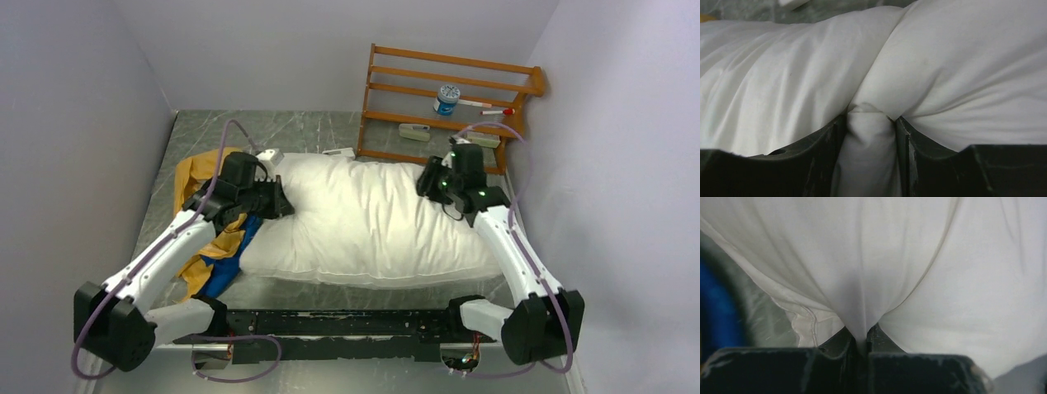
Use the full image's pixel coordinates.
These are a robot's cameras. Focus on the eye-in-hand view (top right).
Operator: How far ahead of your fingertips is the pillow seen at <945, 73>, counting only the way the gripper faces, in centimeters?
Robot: 1.4 cm
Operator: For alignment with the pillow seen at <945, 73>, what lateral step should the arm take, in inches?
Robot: 2.2 in to the right
